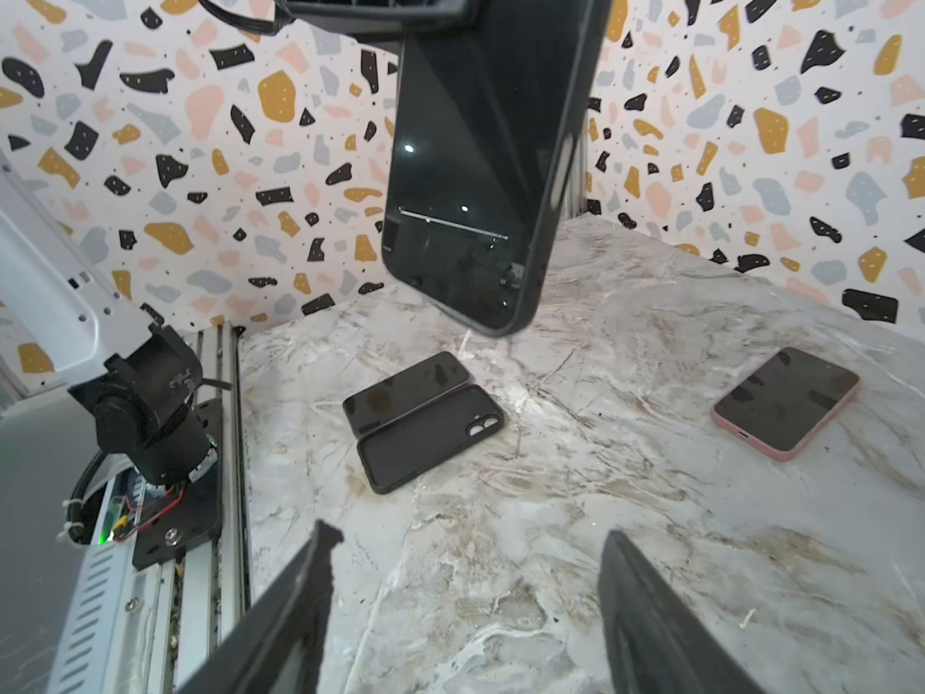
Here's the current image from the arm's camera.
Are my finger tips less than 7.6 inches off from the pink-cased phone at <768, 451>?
no
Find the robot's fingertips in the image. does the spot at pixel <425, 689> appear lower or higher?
lower
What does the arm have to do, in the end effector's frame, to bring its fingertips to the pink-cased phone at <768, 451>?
10.8 inches right; 7.4 inches down; 8.8 inches forward
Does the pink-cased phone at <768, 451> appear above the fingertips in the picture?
yes
